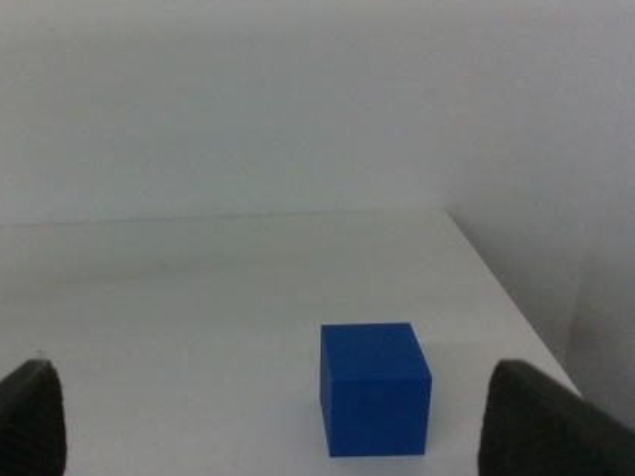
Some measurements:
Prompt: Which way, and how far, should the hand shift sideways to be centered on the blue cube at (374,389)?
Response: right 6 cm

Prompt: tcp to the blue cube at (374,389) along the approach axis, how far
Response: 19 cm

